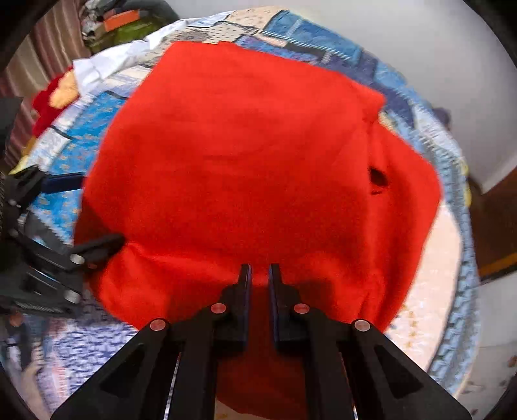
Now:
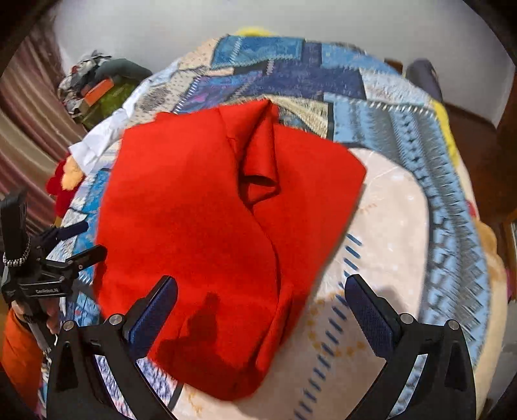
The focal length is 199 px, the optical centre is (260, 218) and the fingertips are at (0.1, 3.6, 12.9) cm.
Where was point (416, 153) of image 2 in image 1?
[450, 197]
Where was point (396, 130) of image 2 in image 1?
[438, 170]
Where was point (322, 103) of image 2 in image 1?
[388, 117]
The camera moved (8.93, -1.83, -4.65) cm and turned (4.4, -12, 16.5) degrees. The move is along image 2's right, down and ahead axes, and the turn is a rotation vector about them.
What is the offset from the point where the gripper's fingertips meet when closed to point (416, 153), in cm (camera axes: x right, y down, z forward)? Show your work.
In image 1: (450, 197)
Lens distortion: too large to triangulate
Depth: about 17.3 cm
Right of the camera: about 18.5 cm
Down from the camera: about -7.6 cm
From the fingertips = (right, down, depth) - fingertips = (18.5, -7.6, 17.3) - (0.1, 3.6, 12.9) = (18.4, -11.2, 4.4) cm
Between the fingers? no
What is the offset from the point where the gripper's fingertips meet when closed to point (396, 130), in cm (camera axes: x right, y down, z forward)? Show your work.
In image 1: (438, 170)
Lens distortion: too large to triangulate
Depth: about 19.3 cm
Right of the camera: about 17.6 cm
Down from the camera: about -11.3 cm
From the fingertips = (right, down, depth) - fingertips = (17.6, -11.3, 19.3) - (0.1, 3.6, 12.9) = (17.5, -14.9, 6.4) cm
Between the fingers? no
